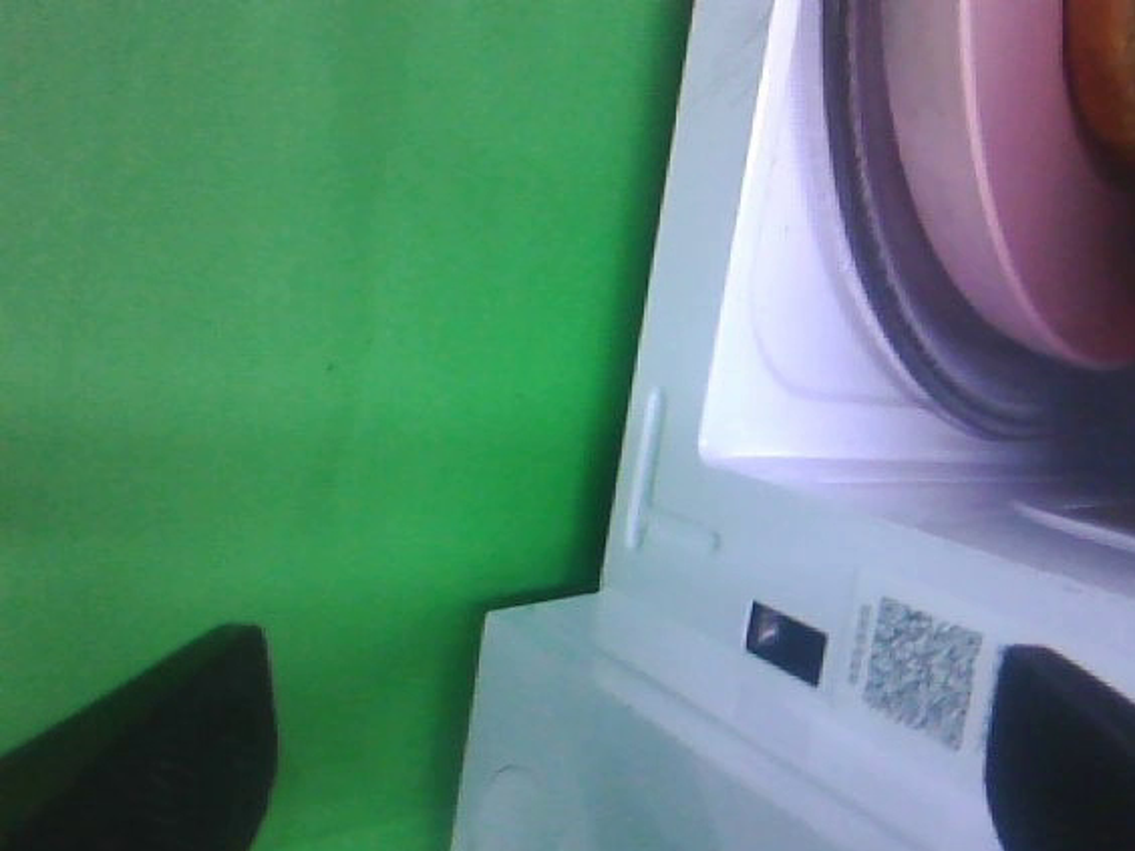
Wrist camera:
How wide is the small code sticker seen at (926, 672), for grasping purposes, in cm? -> around 2.4 centimetres
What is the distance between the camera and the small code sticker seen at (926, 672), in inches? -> around 7.4 inches
